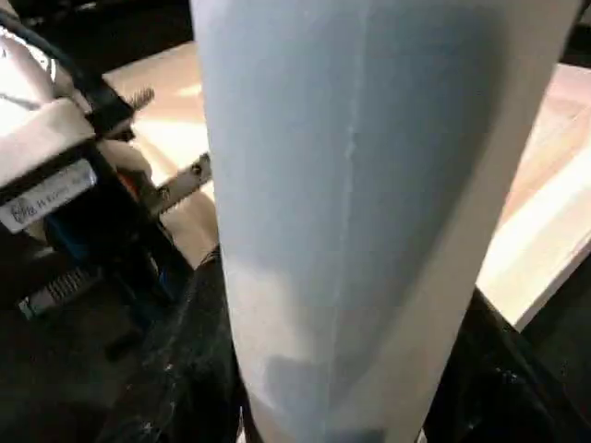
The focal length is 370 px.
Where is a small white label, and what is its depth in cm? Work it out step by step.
Location: (75, 179)
Opposite edges: (39, 184), (54, 208)
Span in pixels = √((54 - 39)² + (208 - 184)²) = 28 px
Real span ≈ 1.0 cm
Depth = focal length · real span / span in pixels = 370 · 1.0 / 28 = 13.2 cm
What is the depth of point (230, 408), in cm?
7.1
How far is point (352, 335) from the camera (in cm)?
5.8
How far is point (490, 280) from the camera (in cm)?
20.0
